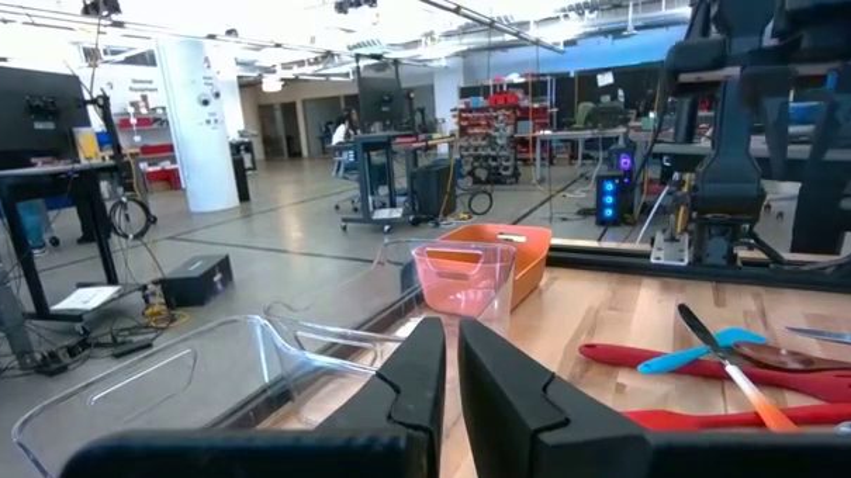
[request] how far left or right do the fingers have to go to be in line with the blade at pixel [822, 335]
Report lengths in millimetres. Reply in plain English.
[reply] To line the gripper up with the blade at pixel [822, 335], it needs to move 327 mm right.
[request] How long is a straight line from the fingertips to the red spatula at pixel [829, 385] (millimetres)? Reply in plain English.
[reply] The straight-line distance between the gripper tips and the red spatula at pixel [829, 385] is 348 mm.
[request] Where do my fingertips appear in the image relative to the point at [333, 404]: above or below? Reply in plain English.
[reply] The fingertips appear above the point at [333, 404] in the image.
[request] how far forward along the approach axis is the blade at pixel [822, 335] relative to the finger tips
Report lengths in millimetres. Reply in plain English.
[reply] The remaining forward travel before the fingers are even with the blade at pixel [822, 335] is 230 mm.
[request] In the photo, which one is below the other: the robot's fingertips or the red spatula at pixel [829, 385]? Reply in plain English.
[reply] The red spatula at pixel [829, 385] appears below the robot's fingertips in the photo.
